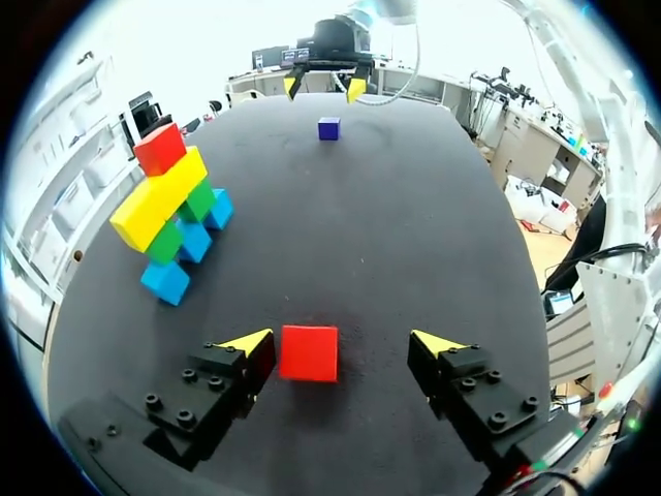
whether the purple cube at <327, 126> is farther from the viewer than the loose red cube at <309, 353>
a) No
b) Yes
Answer: b
Who's closer to the camera, the table at <412, 228> or point <434, 184>?
a) the table at <412, 228>
b) point <434, 184>
Answer: a
Quick check: how far is point <452, 203> from the table at <412, 228>?
a) 75 mm
b) 354 mm
c) 34 mm
d) 163 mm
Answer: a
Is point <405, 218> set back farther from the camera than point <442, 332>?
a) No
b) Yes
Answer: b
Given 200 mm, is point <287, 159> nearer the camera than that?
a) No
b) Yes
Answer: a
What depth would a depth sensor at the camera report for point <338, 66>?
a) 488 mm
b) 262 mm
Answer: b
How far from the camera would you say point <384, 231> is?
a) 195 mm
b) 65 mm
c) 339 mm
d) 113 mm
Answer: a
Point <405, 218> and the loose red cube at <309, 353>: distance?
a) 155 mm
b) 271 mm
c) 89 mm
Answer: a
